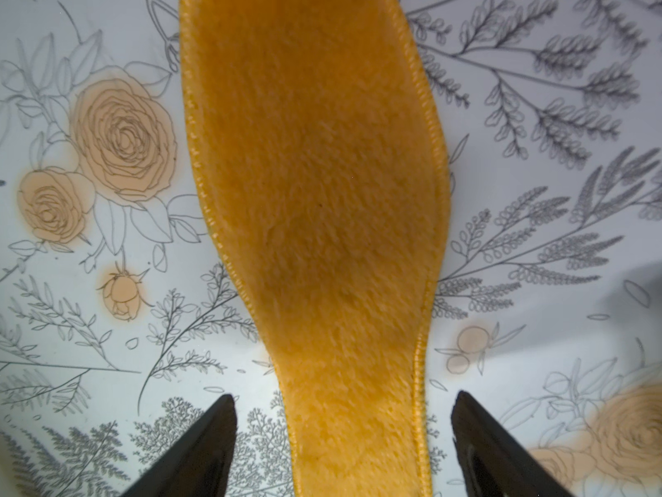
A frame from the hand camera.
Operator: Guess how far point column 183, row 85 is from the lens. Answer in centimetres. No need to be exact.
Robot: ~9 centimetres
Operator: How far is point column 127, row 66 from where the picture was taken, in centimetres? No need to be exact.
Robot: ~9 centimetres
Operator: Please tell me the depth of point column 416, row 97 as seen from the camera. Answer in centimetres. No need to be exact.
Robot: ~8 centimetres
Operator: Give me the depth of point column 153, row 123. Answer in centimetres. No need to be exact.
Robot: ~10 centimetres
Operator: In this picture, how far from the camera is point column 212, row 171, in centimetres? No need to be exact.
Robot: ~10 centimetres
Operator: How far into the scene is point column 501, row 323, counting from the camera, in centimetres? No need to be exact.
Robot: ~10 centimetres
Operator: How far into the scene is point column 497, row 275, counting from the camera, in centimetres? No need to be exact.
Robot: ~9 centimetres
